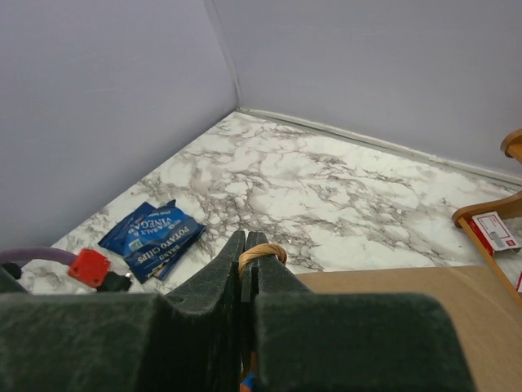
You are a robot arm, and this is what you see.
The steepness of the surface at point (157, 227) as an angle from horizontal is 18 degrees.
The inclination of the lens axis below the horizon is 42 degrees.
